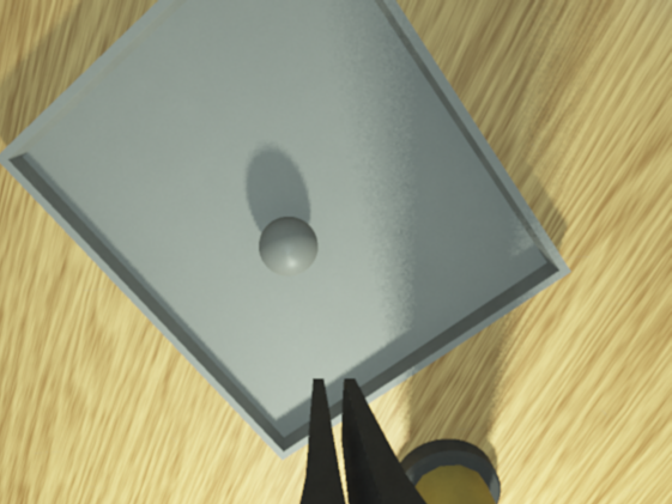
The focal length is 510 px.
On the wrist cam picture, the tray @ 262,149 is away from where the fingers aim, vertically, by three centimetres up.
Depth aside, aligning with pixel 277,151 needs a move of two centimetres to the left and three centimetres up.
Relative to my fingers, the ball is on my left.
The lateral move that lines the hand up with the tray is three centimetres to the left.
To be level with the ball, the gripper must still advance twenty-three centimetres.
